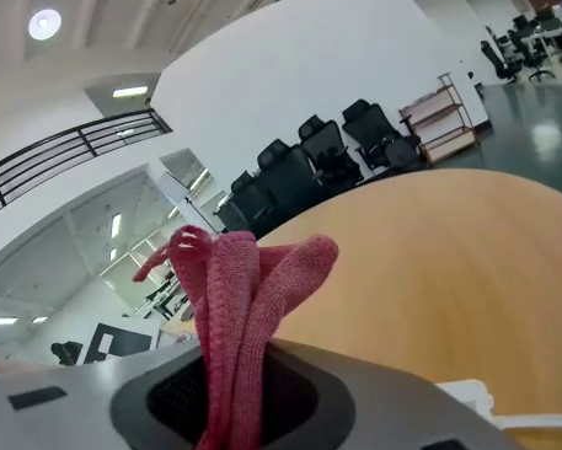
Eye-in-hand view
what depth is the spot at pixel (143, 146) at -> about 236.6 cm
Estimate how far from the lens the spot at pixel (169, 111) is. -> about 279.4 cm
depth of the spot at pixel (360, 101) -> about 203.9 cm
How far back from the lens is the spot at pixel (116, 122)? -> about 225.1 cm
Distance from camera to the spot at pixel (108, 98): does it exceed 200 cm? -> yes
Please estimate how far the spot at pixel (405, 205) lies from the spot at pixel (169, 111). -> about 391.7 cm
